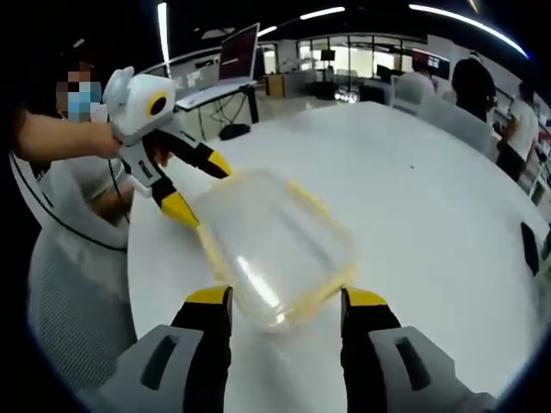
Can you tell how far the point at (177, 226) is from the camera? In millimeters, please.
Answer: That's 267mm.
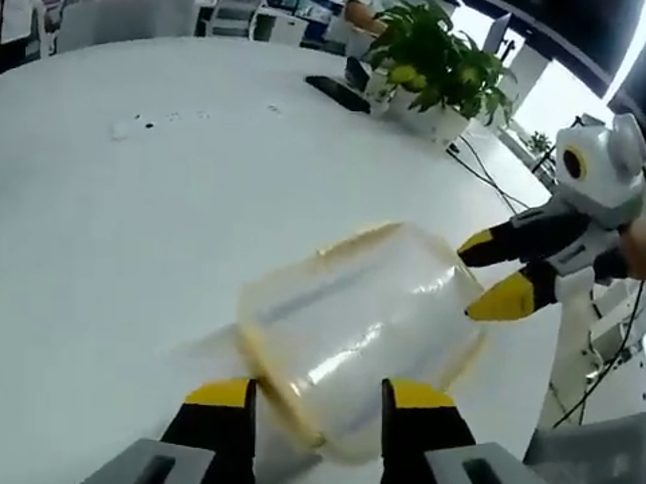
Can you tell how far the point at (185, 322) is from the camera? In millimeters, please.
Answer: That's 173mm.
